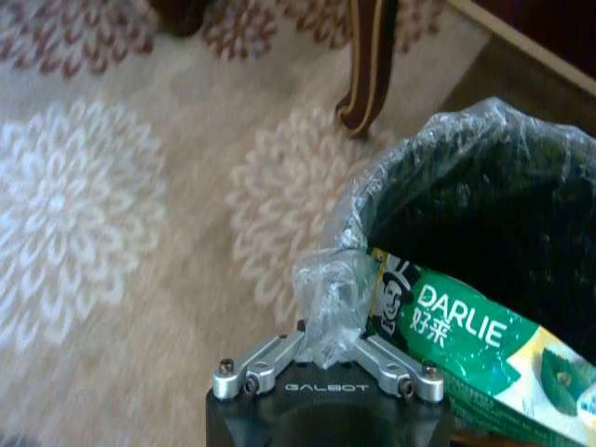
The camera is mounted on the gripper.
> How far is the green Darlie box located at (466, 344) from me, looking through this camera? Answer in a sentence.
The green Darlie box located at (466, 344) sits about 0.186 m away.
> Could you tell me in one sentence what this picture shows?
A black and silver robot gripper pinches clear plastic at the rim of a dark, plastic-lined bin beside a green Darlie package, on a beige carpet with flower patterns and a carved wooden furniture leg.
> Checking: how far is point (187, 358) from the green Darlie box located at (466, 344)? Tell me briefly.
The distance is about 0.489 m.
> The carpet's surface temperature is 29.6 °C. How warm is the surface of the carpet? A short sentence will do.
The carpet's surface is at 29.6 °C.
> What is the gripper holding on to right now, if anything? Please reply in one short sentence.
The gripper is pinching a bunch of clear plastic.
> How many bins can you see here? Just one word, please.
One
